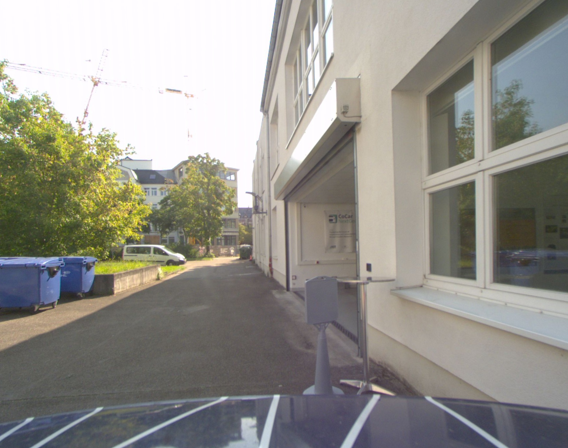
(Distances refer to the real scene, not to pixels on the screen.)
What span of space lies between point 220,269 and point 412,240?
19.3 m

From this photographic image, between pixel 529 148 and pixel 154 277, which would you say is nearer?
pixel 529 148

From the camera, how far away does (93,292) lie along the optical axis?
9479mm

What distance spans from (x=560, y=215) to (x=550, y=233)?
0.32 m

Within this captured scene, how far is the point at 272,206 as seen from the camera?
13588 millimetres

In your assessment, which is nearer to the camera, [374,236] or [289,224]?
[374,236]

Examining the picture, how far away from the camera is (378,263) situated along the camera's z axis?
3483mm

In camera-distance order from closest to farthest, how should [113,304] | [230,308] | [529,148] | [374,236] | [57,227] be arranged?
[374,236], [529,148], [230,308], [113,304], [57,227]

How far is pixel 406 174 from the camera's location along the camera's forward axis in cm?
310

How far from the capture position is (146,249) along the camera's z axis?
24.7m

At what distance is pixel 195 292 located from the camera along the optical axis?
1102cm

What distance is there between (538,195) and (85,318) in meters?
9.51

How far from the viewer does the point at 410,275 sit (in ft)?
10.1

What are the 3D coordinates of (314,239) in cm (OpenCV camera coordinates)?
(107, 56, 1029)

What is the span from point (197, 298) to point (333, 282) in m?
4.66

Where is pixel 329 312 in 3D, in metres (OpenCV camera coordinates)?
(0.43, 0.83, 2.70)

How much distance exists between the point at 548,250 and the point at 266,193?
12.1 metres

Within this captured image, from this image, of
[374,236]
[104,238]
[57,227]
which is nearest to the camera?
[374,236]

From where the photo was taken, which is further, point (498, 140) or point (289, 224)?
point (289, 224)

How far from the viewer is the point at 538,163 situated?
1.96 metres

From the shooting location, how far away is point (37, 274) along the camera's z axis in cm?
688

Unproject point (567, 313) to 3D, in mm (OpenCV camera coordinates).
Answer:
(3965, 1257, 4131)

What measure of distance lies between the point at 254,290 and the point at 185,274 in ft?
31.0
